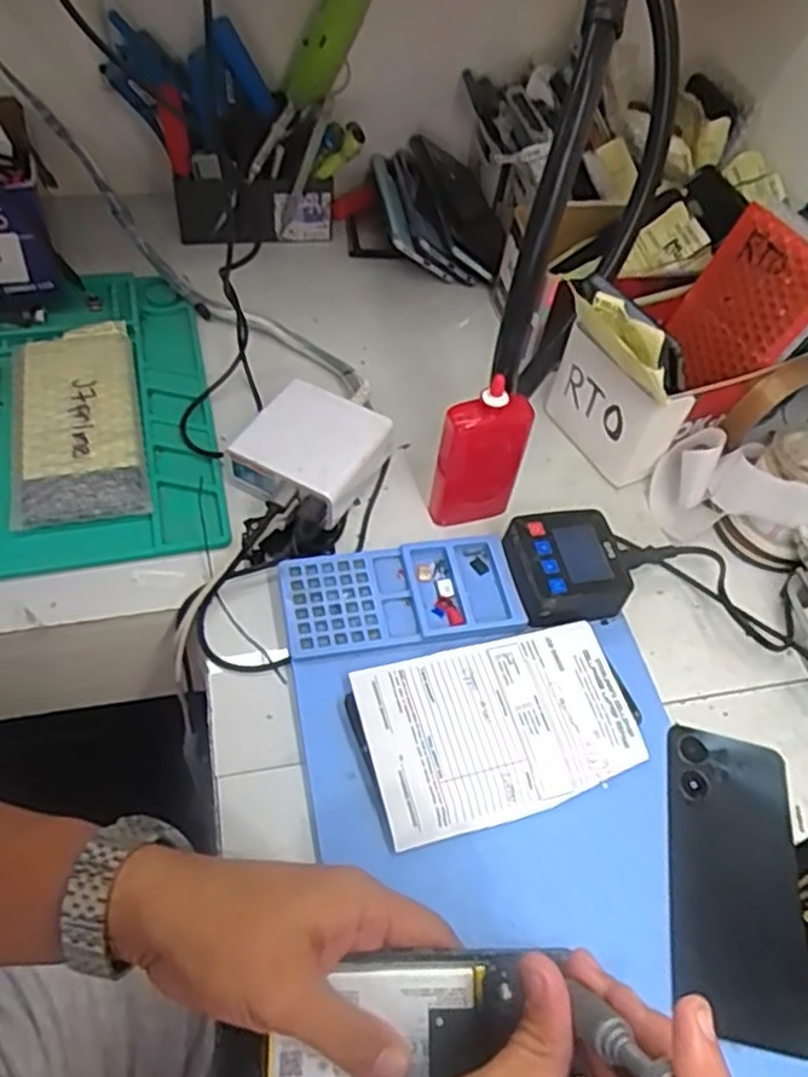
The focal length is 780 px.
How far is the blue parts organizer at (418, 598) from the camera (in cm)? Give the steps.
Edges: (283, 614), (513, 581)
Actual size ≈ 15.0 cm
Size in the image = √((513 - 283)² + (614 - 581)²) = 232 px
Distance = focal length × actual size / size in the image = 780 × 15.0 / 232 = 50.4 cm
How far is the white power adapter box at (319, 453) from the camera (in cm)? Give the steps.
Edges: (249, 424), (372, 481)
Actual size ≈ 9.7 cm
Size in the image = √((372 - 249)² + (481 - 424)²) = 136 px
Distance = focal length × actual size / size in the image = 780 × 9.7 / 136 = 55.6 cm
